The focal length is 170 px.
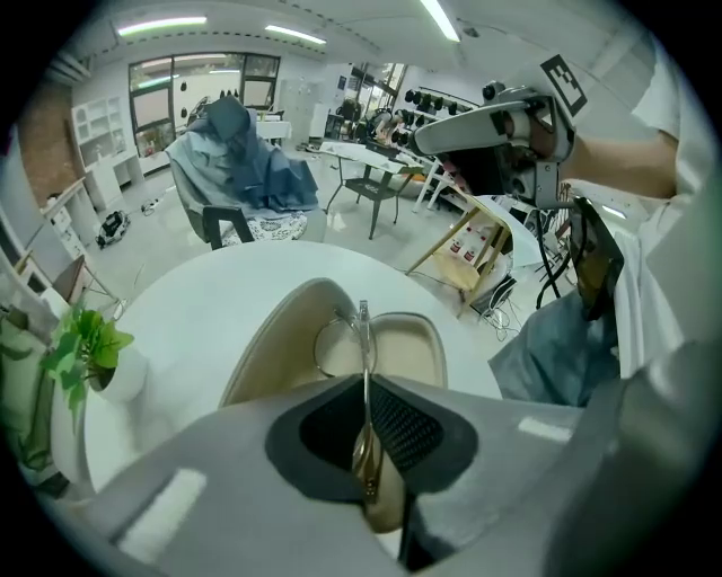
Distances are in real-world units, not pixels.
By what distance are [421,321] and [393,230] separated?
169.2 cm

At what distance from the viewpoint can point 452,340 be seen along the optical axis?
18.7cm

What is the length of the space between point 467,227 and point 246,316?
47.14 inches

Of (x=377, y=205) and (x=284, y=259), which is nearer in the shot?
(x=284, y=259)

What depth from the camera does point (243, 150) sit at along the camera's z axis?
1.325 ft

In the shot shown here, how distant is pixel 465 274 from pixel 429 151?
3.471 feet

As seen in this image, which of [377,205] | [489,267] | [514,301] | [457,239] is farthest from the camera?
[514,301]

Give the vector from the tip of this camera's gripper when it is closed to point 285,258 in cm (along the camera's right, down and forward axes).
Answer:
(-11.0, -9.6, 10.1)

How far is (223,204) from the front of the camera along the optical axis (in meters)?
0.470

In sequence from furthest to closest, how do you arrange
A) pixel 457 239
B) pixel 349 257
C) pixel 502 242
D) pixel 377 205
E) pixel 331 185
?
pixel 331 185, pixel 377 205, pixel 457 239, pixel 502 242, pixel 349 257

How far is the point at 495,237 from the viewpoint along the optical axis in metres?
0.883

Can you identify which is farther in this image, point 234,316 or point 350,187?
point 350,187

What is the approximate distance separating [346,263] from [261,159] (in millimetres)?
624

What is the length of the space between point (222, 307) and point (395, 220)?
1879mm

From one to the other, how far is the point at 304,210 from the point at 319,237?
0.205 meters

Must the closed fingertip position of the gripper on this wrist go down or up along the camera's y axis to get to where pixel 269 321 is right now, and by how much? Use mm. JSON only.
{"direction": "up", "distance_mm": 35}

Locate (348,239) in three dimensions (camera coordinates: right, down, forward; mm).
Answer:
(-131, -435, 1409)

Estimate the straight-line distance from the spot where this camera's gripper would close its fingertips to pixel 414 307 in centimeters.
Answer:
12.0

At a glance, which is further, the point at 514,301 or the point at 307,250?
the point at 514,301

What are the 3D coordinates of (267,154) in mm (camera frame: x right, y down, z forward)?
(-371, -528, 507)

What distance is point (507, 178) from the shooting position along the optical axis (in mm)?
136

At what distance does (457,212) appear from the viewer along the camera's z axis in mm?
2643

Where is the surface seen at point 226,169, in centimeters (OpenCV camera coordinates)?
(-47.6, -42.1, 42.0)

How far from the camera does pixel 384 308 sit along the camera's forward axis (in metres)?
0.201

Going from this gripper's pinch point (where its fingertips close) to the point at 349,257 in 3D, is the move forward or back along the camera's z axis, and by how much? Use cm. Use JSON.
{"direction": "forward", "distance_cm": 13.1}

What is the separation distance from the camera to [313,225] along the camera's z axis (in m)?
0.623

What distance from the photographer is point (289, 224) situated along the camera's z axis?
1.896 ft
